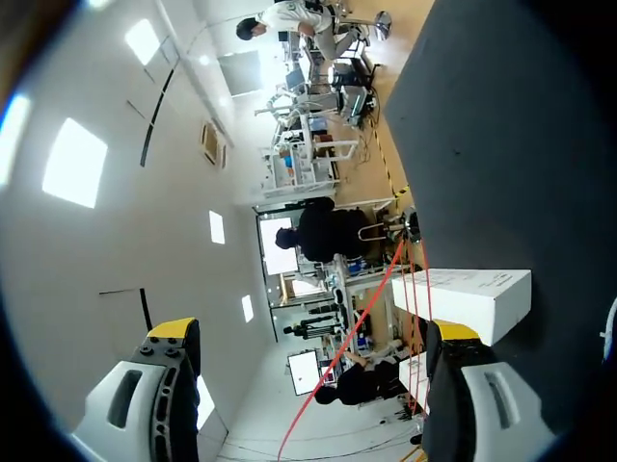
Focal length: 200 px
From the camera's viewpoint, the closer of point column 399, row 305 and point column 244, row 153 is point column 399, row 305.
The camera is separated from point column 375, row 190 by eight feet.
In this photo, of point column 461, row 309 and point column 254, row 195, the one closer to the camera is point column 461, row 309.
